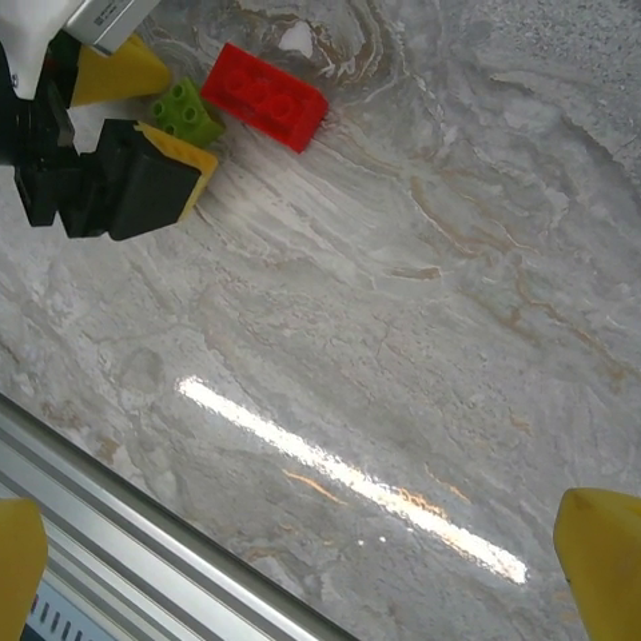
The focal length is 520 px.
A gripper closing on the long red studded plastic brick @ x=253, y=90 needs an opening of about 3 cm.
